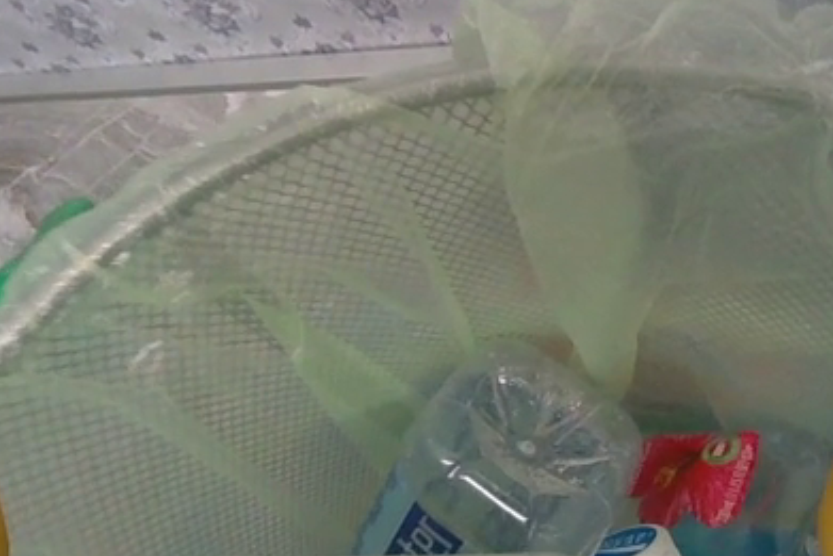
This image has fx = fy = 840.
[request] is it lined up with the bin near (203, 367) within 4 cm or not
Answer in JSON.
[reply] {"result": false}
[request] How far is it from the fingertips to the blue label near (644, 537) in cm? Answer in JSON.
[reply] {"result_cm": 16.7}
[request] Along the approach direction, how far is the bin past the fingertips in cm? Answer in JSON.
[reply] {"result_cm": 8.8}
